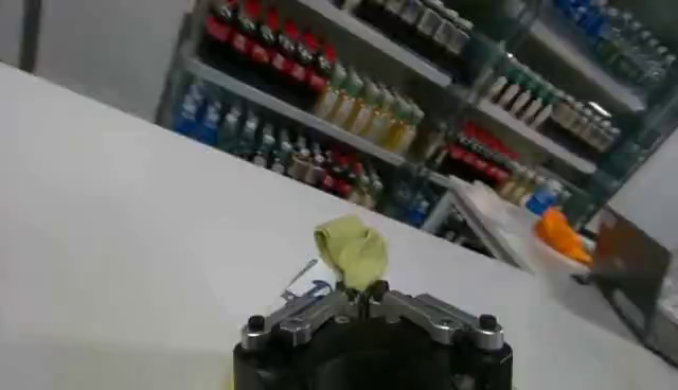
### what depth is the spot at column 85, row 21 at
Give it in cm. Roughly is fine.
150

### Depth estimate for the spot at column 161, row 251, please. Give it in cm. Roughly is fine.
35

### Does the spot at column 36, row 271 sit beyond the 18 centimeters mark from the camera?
yes

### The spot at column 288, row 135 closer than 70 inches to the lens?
yes

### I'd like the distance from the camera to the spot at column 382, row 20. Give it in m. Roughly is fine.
1.22

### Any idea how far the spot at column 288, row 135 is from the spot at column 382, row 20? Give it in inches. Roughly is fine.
22

